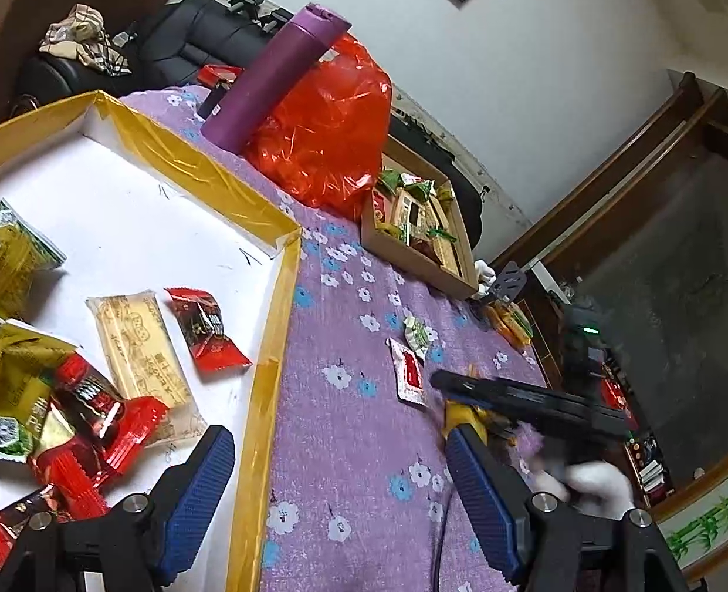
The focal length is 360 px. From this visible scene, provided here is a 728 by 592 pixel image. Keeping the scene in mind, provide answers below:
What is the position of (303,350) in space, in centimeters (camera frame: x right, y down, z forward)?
(-4.6, 4.1, 27.3)

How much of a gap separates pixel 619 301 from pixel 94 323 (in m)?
1.963

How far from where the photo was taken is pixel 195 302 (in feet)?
0.658

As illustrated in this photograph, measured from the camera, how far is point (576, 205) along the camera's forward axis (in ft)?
5.341

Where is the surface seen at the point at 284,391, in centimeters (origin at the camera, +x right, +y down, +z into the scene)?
(-5.3, 6.3, 23.2)

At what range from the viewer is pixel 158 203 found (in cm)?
24.8

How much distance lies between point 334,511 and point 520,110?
2.010 metres

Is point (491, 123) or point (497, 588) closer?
point (497, 588)

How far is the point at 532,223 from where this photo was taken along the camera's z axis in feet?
6.644

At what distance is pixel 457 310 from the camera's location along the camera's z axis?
585 mm

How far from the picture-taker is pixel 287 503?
0.570 feet

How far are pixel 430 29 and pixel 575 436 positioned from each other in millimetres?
1820

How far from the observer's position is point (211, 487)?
0.082 meters

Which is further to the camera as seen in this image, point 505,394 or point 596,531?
point 505,394

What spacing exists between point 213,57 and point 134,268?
1468 mm

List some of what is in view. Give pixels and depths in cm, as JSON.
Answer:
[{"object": "purple tablecloth", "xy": [351, 419], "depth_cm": 25.9}]

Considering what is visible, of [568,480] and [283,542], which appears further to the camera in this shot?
[568,480]

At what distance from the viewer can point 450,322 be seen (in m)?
0.510
